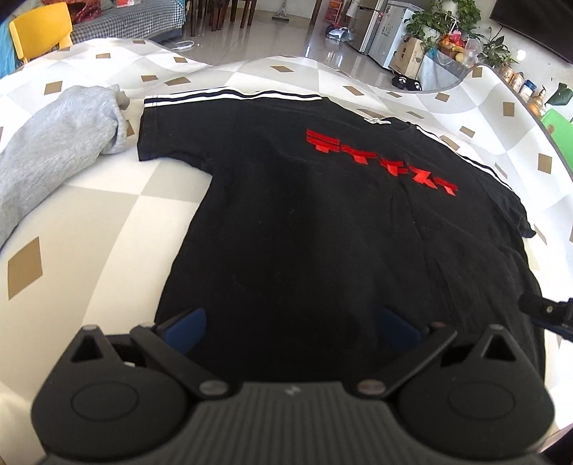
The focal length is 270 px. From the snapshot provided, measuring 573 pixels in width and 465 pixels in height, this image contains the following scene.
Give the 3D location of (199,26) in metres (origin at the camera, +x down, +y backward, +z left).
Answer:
(-2.007, -1.691, 0.845)

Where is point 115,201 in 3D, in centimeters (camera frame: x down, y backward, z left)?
(-3.9, -19.0, 15.1)

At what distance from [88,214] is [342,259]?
0.698 ft

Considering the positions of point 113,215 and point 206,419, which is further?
point 113,215

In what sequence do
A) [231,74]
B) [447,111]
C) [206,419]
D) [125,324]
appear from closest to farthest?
[206,419]
[125,324]
[231,74]
[447,111]

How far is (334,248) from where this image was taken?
0.662ft

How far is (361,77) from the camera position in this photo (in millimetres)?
1718

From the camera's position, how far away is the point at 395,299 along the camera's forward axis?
0.613 ft

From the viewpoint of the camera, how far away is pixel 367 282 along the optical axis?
19.0 cm

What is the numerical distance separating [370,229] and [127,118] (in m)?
0.317

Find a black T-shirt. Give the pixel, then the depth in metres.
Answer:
[322, 233], 0.208 metres

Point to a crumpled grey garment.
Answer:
(54, 136)

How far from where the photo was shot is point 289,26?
9.001 ft

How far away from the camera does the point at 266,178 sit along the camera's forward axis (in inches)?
9.05

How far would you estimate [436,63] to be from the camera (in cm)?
140.7

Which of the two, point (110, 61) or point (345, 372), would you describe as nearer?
point (345, 372)

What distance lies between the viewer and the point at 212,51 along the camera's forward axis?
1359 millimetres

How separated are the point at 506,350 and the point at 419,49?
229.3 cm

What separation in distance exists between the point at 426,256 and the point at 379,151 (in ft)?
0.509
